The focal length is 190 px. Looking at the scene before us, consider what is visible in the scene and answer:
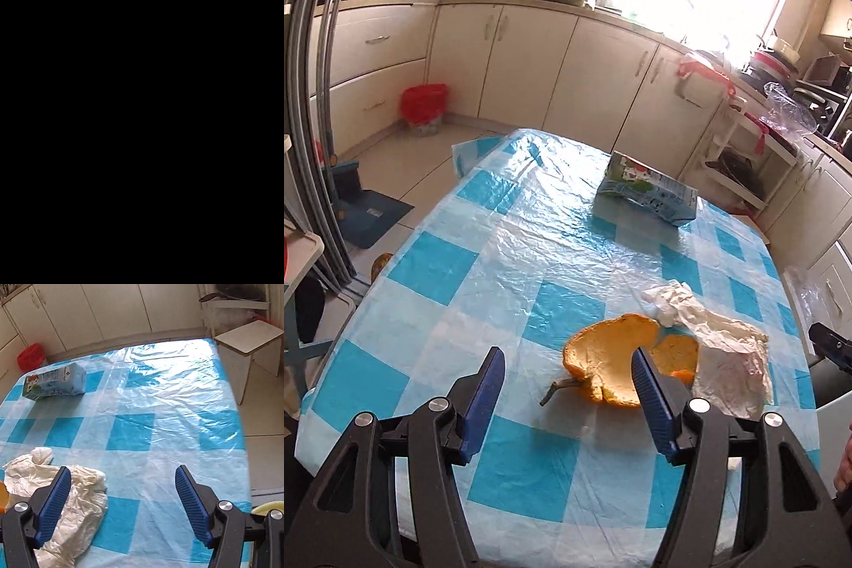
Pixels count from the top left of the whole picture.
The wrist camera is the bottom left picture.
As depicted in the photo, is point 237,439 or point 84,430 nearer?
point 237,439

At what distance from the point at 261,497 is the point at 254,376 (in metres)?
0.61

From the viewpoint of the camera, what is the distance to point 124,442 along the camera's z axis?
0.23m

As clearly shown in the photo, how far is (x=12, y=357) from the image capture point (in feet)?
3.97

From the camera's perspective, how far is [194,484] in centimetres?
9.7

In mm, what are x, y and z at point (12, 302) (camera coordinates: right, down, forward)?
(-1024, -1017, 991)

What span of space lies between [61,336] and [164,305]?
0.84 meters

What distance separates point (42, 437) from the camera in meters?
0.27

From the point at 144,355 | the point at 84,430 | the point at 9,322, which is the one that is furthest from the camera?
the point at 9,322

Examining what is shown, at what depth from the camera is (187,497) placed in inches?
3.76

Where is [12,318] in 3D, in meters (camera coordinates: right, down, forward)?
(-1.083, -0.933, 1.111)

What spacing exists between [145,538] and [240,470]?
0.367 ft

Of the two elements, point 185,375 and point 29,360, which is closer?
point 185,375

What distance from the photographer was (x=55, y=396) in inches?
13.05

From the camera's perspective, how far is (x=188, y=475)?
0.345ft

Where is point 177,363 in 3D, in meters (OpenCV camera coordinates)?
(0.060, -0.103, 0.298)

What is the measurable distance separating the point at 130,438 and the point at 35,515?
16.4 cm

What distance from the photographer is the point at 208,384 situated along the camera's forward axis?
25.1 centimetres

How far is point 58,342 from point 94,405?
1378mm

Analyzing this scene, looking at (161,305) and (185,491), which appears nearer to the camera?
(185,491)

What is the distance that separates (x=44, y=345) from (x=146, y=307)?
92.7 cm

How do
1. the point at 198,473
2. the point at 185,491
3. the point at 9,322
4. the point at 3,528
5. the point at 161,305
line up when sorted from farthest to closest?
the point at 9,322
the point at 161,305
the point at 198,473
the point at 185,491
the point at 3,528

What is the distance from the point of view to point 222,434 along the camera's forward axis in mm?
197
